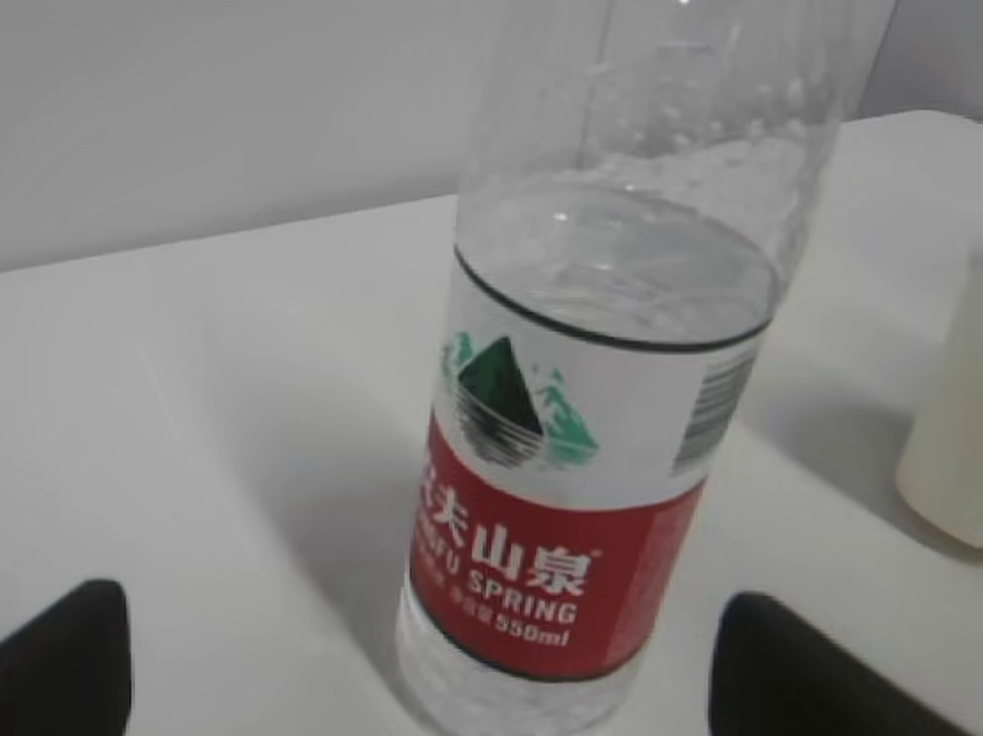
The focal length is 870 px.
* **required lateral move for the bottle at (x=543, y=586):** right
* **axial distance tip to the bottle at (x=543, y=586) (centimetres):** 5
